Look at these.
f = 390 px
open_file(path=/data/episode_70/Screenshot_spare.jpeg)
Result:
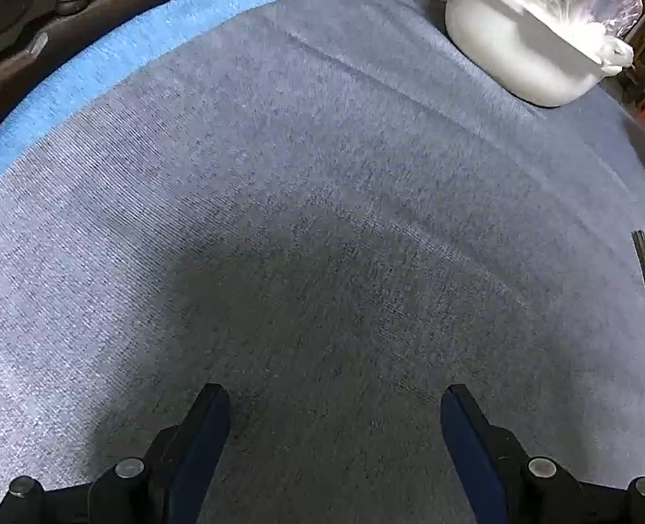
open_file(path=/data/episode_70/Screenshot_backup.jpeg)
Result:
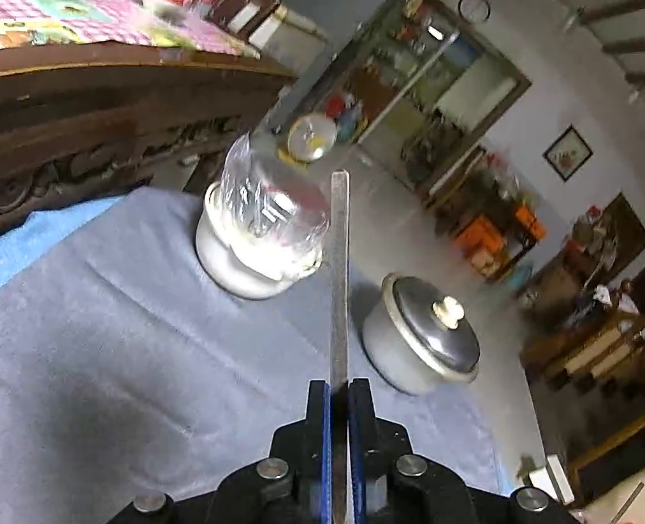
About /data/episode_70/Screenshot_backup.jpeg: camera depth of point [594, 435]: 217.2cm
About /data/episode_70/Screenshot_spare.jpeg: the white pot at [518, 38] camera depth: 24.9cm
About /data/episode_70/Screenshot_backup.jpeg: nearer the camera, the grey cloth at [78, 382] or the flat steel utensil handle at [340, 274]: The flat steel utensil handle
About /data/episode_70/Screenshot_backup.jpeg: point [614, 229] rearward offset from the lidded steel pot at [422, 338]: 362.8cm
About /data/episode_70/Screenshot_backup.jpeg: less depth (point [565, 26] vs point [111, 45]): Point [111, 45]
